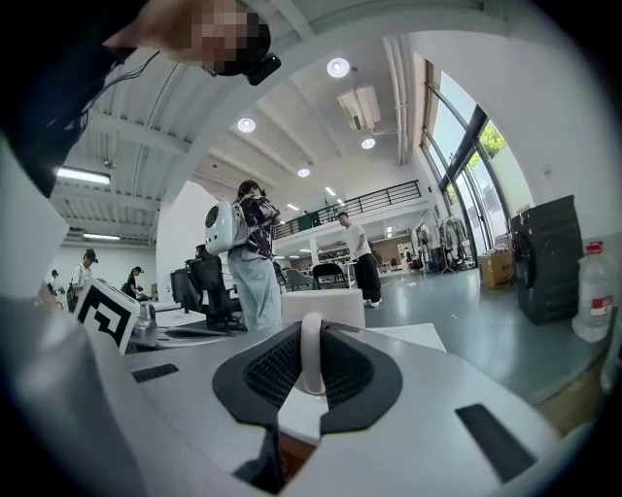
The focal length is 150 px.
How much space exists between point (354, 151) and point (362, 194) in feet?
6.070

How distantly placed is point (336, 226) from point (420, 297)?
4.603 meters

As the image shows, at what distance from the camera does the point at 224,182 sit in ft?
18.763

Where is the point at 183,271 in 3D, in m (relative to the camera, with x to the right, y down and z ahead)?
(-2.078, 0.342, 1.911)

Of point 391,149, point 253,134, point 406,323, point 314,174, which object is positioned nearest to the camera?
point 406,323

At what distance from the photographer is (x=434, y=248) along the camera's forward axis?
3841mm

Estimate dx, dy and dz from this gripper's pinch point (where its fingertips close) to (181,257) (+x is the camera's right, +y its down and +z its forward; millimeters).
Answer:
(-2632, 100, 2280)

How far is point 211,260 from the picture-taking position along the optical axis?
1.349 meters

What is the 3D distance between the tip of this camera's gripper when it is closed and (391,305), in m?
2.420

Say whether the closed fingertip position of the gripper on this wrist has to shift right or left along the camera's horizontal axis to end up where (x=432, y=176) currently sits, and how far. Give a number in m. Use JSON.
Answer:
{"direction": "right", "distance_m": 4.020}

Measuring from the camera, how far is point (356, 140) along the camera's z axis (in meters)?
4.698

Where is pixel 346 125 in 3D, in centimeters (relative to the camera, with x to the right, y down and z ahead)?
(118.0, -427.1, 406.9)

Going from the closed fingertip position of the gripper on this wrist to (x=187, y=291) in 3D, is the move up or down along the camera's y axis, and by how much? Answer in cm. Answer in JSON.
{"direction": "down", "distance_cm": 62.4}

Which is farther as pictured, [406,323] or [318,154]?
[318,154]

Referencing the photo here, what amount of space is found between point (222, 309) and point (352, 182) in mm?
6463

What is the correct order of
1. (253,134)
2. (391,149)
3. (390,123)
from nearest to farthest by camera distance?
1. (390,123)
2. (253,134)
3. (391,149)

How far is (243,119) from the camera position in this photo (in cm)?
296.9

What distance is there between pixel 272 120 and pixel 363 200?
4503mm

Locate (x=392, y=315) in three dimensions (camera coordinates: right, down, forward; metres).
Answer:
(1.003, 0.826, 1.616)

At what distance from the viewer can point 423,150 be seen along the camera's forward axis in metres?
3.844

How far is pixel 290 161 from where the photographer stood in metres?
5.878

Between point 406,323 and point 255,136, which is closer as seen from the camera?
point 406,323

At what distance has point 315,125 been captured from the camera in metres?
4.241

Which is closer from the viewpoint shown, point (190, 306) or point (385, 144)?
point (190, 306)

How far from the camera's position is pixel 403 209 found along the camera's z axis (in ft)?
16.262

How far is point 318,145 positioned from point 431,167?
14.033 feet

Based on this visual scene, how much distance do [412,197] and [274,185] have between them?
649.2 centimetres
